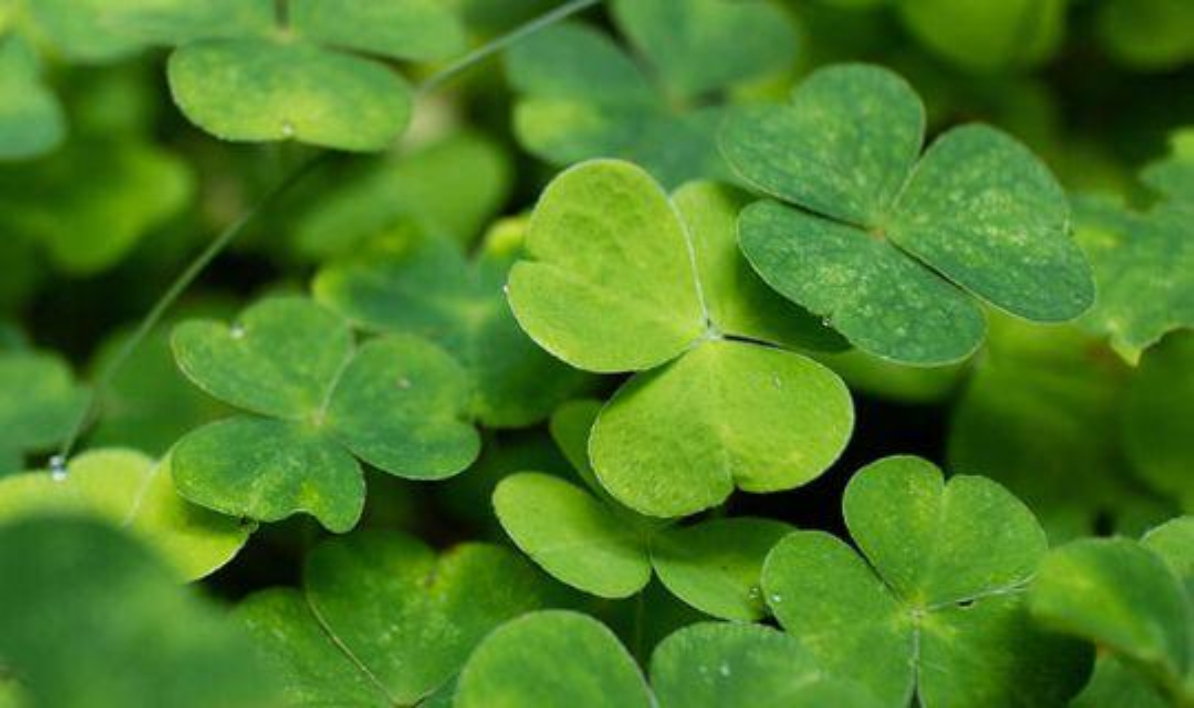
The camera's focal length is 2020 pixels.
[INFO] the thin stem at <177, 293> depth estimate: 18.8 centimetres
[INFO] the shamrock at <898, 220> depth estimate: 16.8 centimetres
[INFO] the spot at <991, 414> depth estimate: 18.7 centimetres
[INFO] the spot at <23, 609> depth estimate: 12.3 centimetres
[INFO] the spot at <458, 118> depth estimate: 24.2 centimetres
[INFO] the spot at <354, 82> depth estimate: 18.4 centimetres
